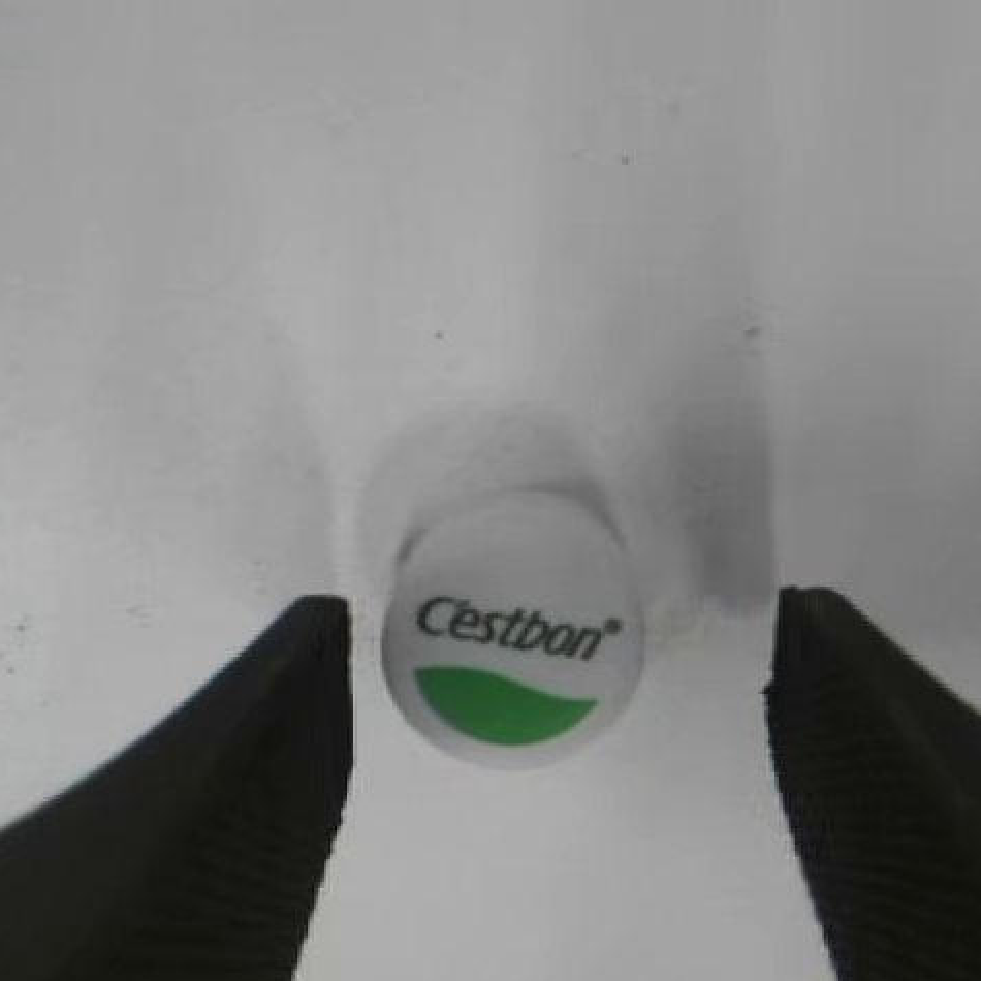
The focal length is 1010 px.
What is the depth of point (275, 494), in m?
0.115
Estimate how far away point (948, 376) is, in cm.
11.2
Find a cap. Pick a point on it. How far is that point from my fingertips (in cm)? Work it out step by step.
Where the fingertips would meet: pixel (567, 669), depth ~ 12.1 cm
Cap: pixel (507, 651), depth ~ 10.8 cm
Forward = object depth - fingertip depth = 10.8 - 12.1 = -1.3 cm
Right of the fingertips ~ -0.6 cm
Down from the fingertips ~ -0.5 cm
Distance = sqrt(forward**2 + right**2 + down**2) = sqrt((-1.3)**2 + (-0.6)**2 + (-0.5)**2) = 1.5 cm
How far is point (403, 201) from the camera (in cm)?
10.7
